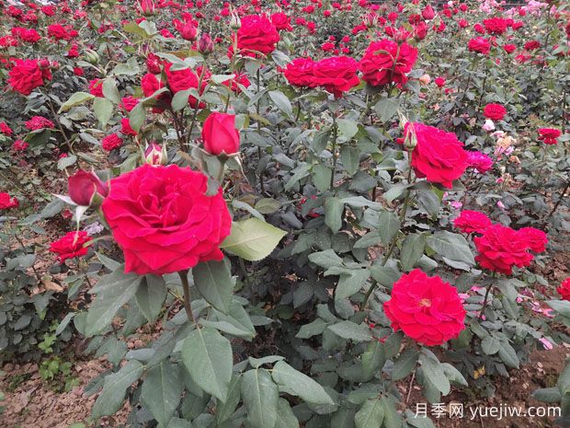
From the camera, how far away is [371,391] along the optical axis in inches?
54.4

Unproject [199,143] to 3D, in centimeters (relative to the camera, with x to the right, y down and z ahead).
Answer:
(-35, -29, 156)

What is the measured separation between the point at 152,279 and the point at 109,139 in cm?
182

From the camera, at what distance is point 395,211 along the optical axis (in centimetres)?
166

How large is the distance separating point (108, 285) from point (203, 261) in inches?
7.9

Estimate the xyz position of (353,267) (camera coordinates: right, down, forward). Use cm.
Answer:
(26, 21, 146)

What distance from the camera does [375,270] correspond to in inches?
55.3

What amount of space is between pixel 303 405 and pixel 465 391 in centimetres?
129

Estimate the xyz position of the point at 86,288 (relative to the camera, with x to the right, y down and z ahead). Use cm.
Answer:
(-134, 50, 255)

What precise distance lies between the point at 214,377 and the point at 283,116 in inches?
61.7

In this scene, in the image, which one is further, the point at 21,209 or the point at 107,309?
the point at 21,209

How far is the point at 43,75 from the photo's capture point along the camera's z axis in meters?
2.17

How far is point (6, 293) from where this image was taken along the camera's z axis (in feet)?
7.98

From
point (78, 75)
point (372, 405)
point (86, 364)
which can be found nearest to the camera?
point (372, 405)

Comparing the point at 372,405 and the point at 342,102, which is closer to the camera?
the point at 372,405

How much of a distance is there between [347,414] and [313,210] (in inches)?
35.9

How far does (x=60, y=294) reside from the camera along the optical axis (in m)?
2.62

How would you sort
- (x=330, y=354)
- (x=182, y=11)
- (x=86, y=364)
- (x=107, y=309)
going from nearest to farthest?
(x=107, y=309), (x=330, y=354), (x=86, y=364), (x=182, y=11)

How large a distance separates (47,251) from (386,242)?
122 inches

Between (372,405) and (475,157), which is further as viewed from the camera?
(475,157)

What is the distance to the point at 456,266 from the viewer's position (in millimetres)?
1770

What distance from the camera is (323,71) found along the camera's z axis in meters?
1.55

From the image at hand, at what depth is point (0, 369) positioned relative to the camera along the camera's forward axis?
98.9 inches
